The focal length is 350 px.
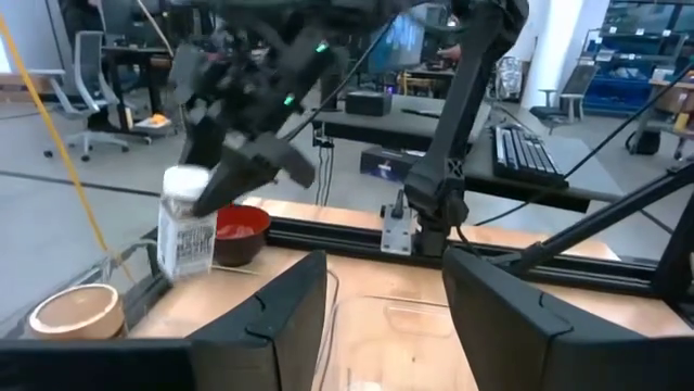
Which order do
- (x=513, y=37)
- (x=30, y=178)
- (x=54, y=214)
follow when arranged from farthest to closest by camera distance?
(x=30, y=178), (x=54, y=214), (x=513, y=37)

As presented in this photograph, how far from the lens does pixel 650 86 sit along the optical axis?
4606 mm

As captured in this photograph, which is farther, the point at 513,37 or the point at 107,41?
the point at 107,41

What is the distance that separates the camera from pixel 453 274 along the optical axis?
0.314 ft

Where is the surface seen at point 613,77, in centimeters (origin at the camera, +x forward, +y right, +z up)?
(471.0, 357.0, 164.8)

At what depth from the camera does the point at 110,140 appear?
11.198 ft

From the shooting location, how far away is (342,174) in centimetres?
310.9

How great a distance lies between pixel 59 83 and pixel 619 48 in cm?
641.0

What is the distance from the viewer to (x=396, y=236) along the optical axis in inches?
23.87

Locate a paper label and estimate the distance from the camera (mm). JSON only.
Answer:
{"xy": [185, 236], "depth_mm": 322}

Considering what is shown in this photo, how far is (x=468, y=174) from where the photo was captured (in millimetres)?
826

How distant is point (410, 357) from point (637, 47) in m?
5.999

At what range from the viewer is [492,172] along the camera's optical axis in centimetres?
83.0

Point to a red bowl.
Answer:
(241,230)

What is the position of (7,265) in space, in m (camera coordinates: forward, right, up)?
(1.770, -1.743, -0.336)

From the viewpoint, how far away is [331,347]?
1.345 ft

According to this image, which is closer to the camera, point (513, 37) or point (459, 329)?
point (459, 329)

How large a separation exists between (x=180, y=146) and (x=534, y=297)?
13.420 feet

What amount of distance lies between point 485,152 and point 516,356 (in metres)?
0.958
